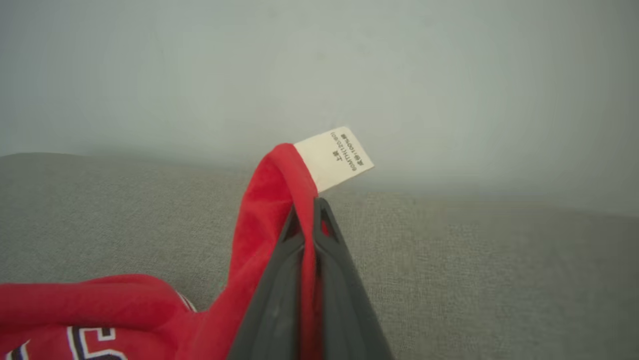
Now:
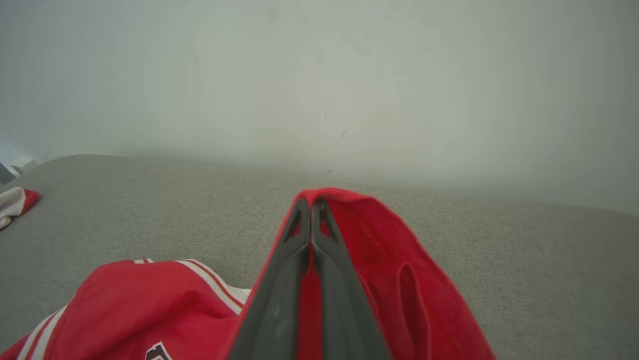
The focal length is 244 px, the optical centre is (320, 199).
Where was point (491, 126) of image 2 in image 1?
[476, 115]
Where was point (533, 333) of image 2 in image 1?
out of view
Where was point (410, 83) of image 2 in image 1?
[386, 66]
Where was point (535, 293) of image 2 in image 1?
[549, 315]
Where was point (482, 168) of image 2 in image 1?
[465, 163]
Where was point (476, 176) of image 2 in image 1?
[459, 172]
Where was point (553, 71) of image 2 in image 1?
[544, 52]
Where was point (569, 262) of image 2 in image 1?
[579, 271]
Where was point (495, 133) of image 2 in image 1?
[480, 124]
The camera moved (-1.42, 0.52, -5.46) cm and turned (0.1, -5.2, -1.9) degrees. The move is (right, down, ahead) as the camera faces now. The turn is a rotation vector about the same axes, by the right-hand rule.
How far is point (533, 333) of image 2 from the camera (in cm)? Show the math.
In image 1: out of view, so can't triangulate
Estimated depth ≈ 17.5 cm
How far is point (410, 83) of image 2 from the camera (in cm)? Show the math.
In image 1: (386, 66)
Lens distortion: small
Without the rotation = (386, 66) rotated by (-0.1, 5.2, 1.9) degrees = (415, 65)
Shift in y = 65 - 83 = -18 px
Pixels from centre = 65 - 199 = -134 px
Depth = (focal length * move down - pixels from centre * move ahead) / shift = (244 * 0.52 - (-134) * (-5.46)) / (-18) = (126.88 - 731.64) / (-18) = -604.76 / (-18) = 33.6 cm
